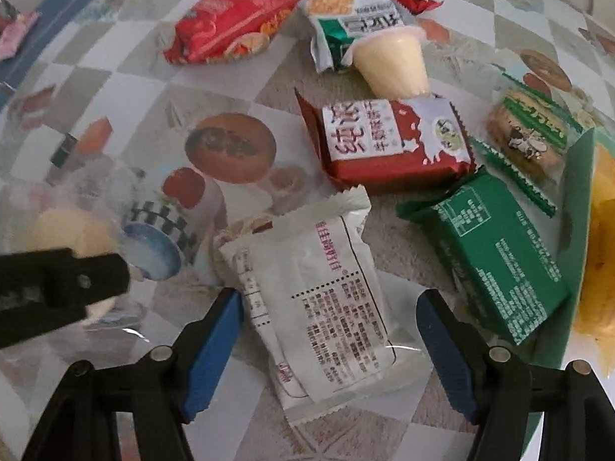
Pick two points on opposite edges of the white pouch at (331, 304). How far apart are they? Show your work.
Physical span ≈ 4.9 cm
Edge pixels: (258, 333), (379, 286)
Apparent span = √((379 − 258)² + (333 − 286)²) = 130 px
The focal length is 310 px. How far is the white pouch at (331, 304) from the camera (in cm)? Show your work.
Depth = focal length × physical span / apparent span = 310 × 4.9 / 130 = 11.7 cm
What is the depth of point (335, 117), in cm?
12.9
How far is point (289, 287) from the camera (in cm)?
11.1
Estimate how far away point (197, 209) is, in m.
0.140
